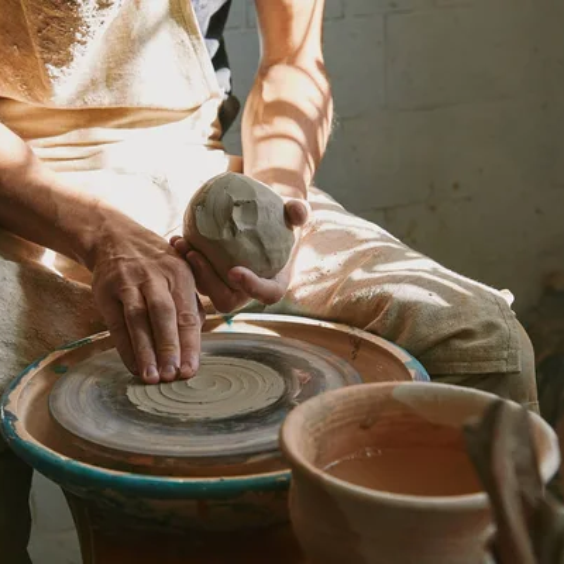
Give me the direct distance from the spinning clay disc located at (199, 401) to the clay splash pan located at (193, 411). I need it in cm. 1.9 centimetres
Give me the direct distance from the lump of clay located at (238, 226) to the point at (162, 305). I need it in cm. 10.3 centimetres
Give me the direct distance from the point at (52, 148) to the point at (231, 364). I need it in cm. 38.7 centimetres
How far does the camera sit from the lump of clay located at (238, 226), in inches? 49.1 inches
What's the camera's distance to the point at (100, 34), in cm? 147.3 centimetres
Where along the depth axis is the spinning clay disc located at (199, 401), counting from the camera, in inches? 46.5 inches
